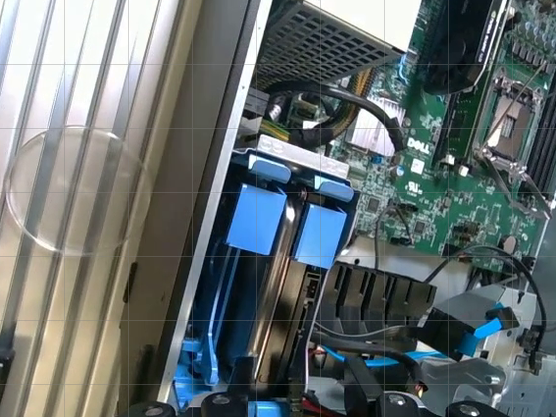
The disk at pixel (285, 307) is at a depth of 17.6 centimetres.
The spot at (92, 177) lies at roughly 28.1 centimetres from the camera.
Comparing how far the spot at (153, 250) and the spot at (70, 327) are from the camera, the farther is the spot at (70, 327).
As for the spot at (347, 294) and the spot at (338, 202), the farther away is the spot at (347, 294).
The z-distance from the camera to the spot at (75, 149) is 27.6 centimetres.
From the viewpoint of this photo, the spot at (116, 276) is 29.4 centimetres away.
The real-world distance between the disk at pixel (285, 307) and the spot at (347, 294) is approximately 9.2 centimetres.
